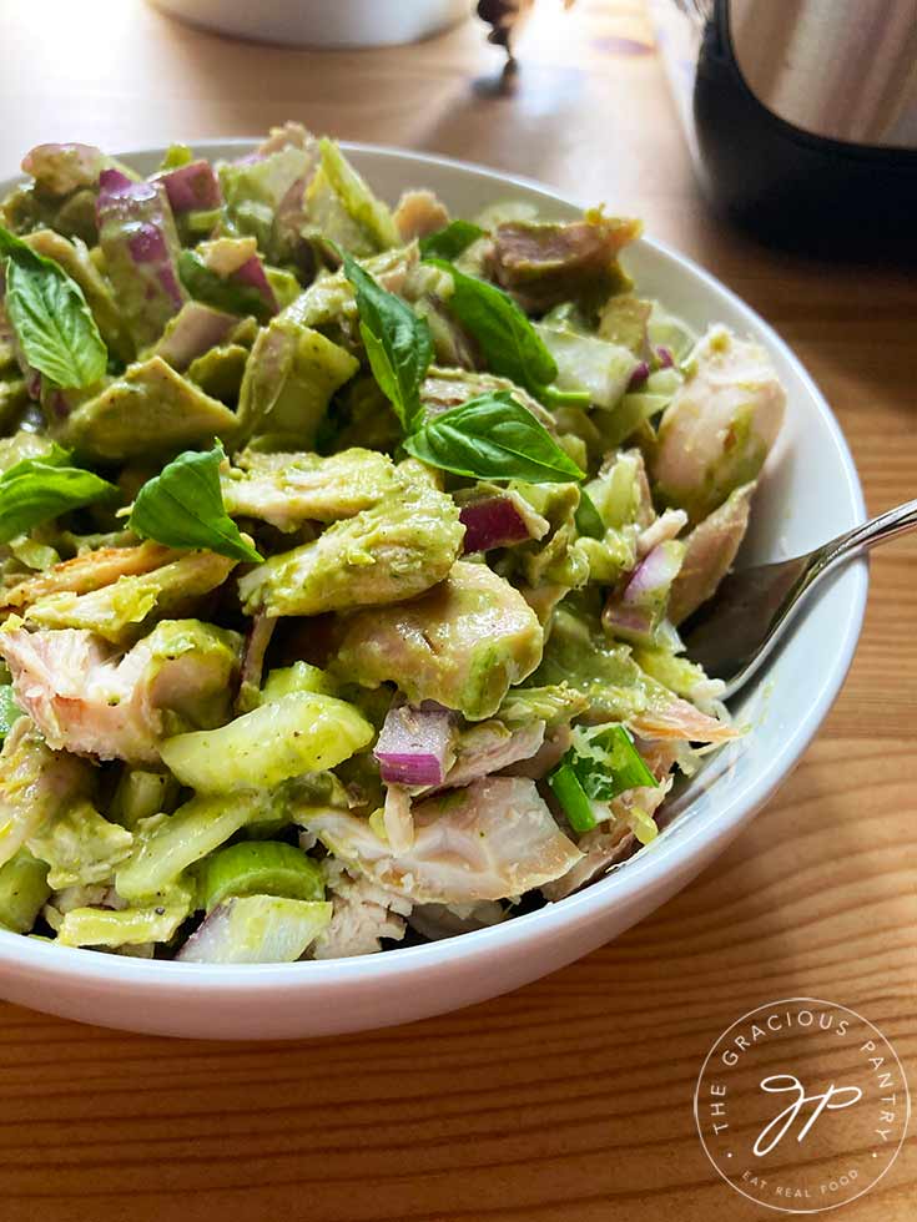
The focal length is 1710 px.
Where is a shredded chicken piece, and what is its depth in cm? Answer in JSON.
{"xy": [359, 917], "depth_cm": 32.9}
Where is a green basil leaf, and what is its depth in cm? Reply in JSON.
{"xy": [392, 343], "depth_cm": 36.7}
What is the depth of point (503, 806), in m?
0.332
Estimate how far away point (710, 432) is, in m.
0.408
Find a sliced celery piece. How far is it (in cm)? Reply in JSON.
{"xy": [268, 745], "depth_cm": 31.8}
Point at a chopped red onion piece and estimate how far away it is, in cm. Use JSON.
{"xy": [140, 251], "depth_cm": 39.8}
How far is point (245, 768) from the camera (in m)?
0.318
